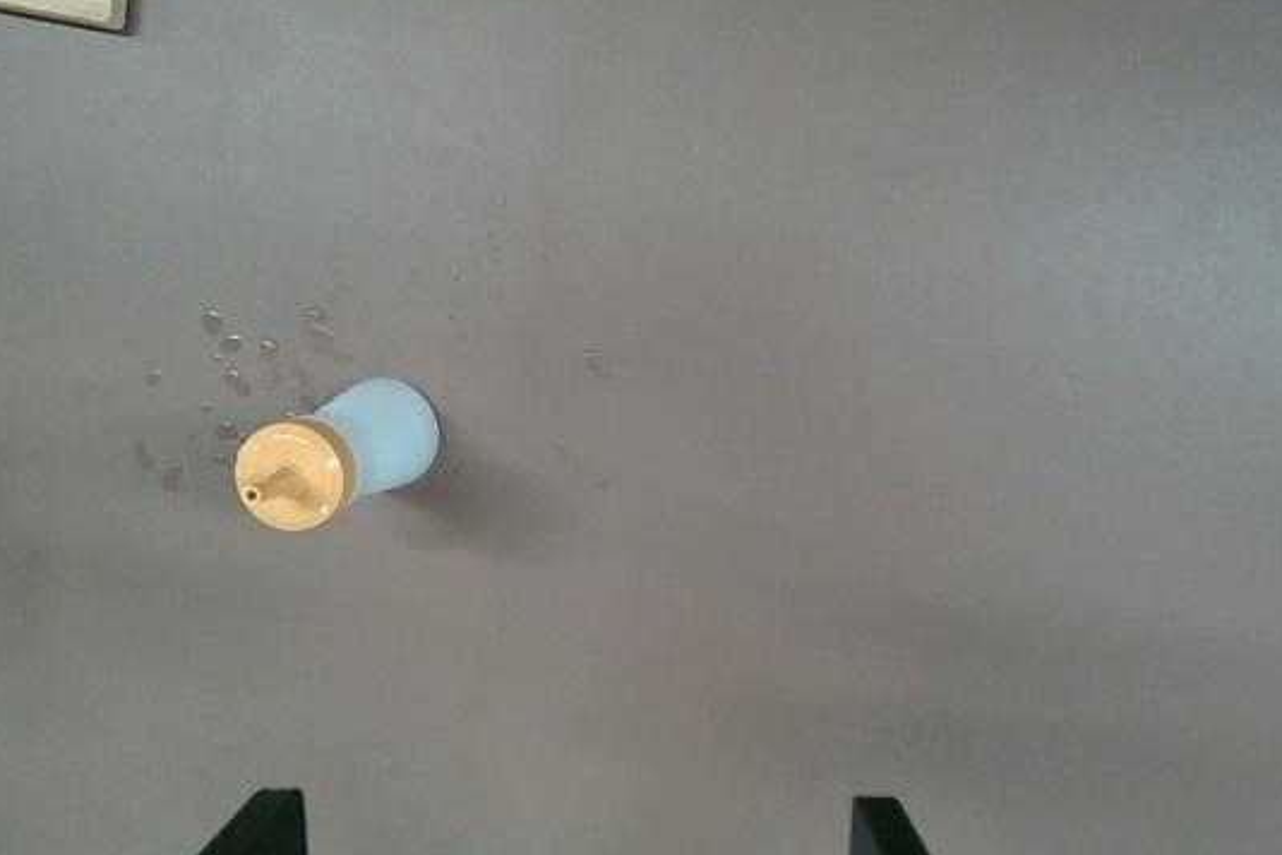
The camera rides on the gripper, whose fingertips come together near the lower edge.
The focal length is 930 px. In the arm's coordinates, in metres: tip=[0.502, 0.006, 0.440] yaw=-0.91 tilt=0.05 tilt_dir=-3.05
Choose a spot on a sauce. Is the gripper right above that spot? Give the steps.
Sauce: pixel (342, 457)
Where the gripper would land: (641, 463)
Offset right in the picture ~ -0.141 m
Offset up in the picture ~ 0.026 m
Picture right, in the arm's axes = (cos(yaw), sin(yaw)) = (cos(-0.91), sin(-0.91)) = (0.614, -0.790)
Picture up, in the arm's axes = (-sin(yaw), cos(yaw)) = (0.790, 0.614)
Move = offset right * picture right + offset up * picture up = -0.141 * (0.614, -0.790) + 0.026 * (0.790, 0.614) = (-0.066, 0.127) m
New position = tip + move = (0.502, 0.006) + (-0.066, 0.127) = (0.436, 0.133) m
Length of the move = sqrt((-0.066)**2 + 0.127**2) = 0.143 m
Lined up (within 0.02 m)? 0.143 >= 0.02, so no
